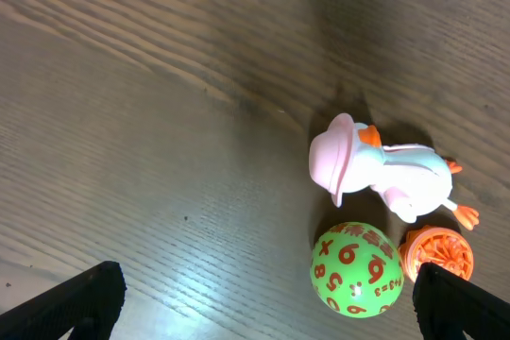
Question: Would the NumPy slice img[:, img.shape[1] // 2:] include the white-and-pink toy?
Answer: yes

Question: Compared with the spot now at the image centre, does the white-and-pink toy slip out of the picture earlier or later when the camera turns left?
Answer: earlier

